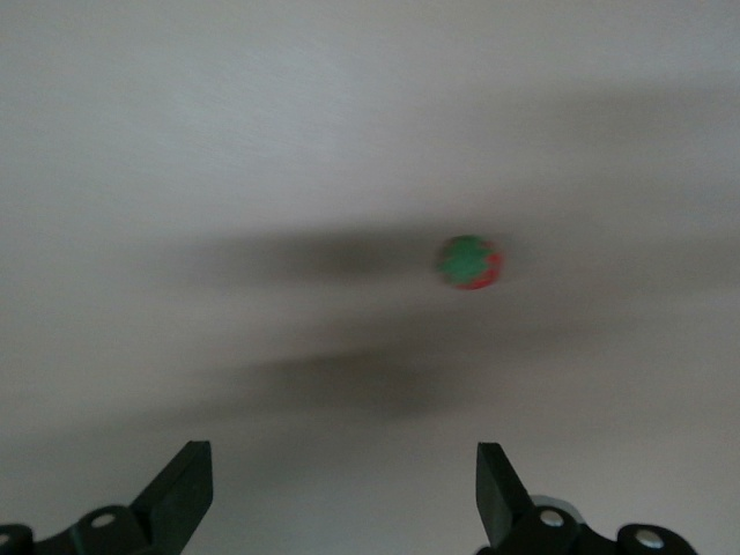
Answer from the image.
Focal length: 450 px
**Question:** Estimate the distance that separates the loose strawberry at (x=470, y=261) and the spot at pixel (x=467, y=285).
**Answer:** 0.6in

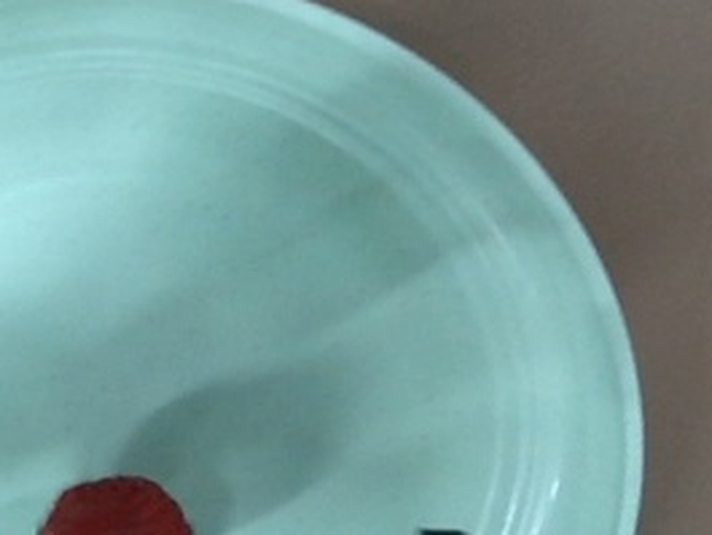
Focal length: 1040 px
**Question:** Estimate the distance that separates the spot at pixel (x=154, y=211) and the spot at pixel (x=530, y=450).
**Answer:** 3.5in

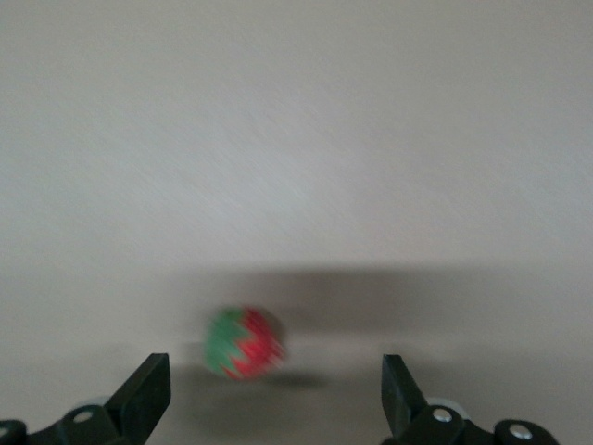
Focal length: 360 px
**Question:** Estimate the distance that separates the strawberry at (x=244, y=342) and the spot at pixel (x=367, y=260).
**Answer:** 2.7in

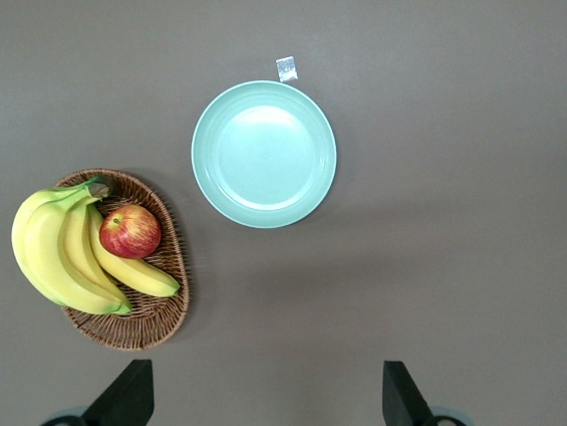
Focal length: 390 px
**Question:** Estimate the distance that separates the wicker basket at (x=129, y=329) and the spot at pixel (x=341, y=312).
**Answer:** 13.0in

